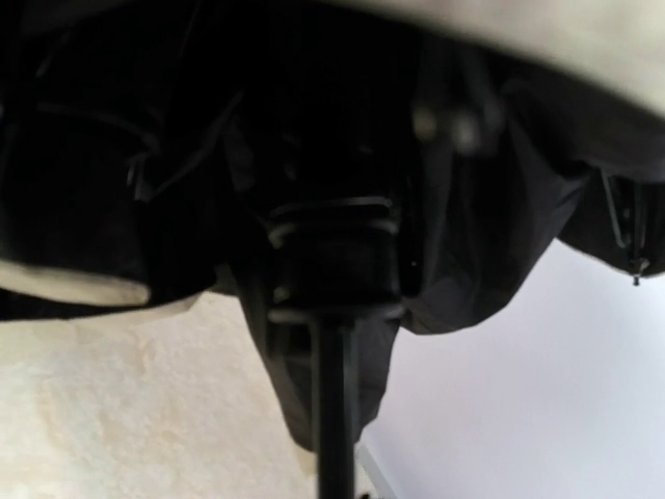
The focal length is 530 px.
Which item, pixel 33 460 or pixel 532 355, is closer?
pixel 33 460

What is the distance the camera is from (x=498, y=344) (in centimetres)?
53.3

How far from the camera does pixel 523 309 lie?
518 millimetres

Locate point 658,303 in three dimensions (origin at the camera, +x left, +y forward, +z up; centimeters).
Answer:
(-29.9, 43.1, -4.8)

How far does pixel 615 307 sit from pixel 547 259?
0.082 meters

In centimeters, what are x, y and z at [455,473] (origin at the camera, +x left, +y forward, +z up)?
(-14.3, 55.7, -25.0)

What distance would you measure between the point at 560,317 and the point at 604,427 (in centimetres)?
11.5

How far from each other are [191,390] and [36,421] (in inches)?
6.43

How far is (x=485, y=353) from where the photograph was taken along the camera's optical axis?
54.2cm

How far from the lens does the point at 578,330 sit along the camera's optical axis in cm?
47.9

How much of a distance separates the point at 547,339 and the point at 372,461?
25.7cm

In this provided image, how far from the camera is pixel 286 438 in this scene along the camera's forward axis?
0.555 m

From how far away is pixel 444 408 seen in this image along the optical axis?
1.873 ft

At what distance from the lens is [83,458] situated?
0.404 m

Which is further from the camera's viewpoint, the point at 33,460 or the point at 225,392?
the point at 225,392

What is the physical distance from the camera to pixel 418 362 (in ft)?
1.954

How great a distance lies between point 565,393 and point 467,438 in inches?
4.88

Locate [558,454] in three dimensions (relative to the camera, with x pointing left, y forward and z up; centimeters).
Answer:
(-23.0, 48.3, -20.4)

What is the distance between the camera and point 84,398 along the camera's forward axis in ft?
1.454

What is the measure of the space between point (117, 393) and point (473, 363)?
1.190ft

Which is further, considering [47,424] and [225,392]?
[225,392]
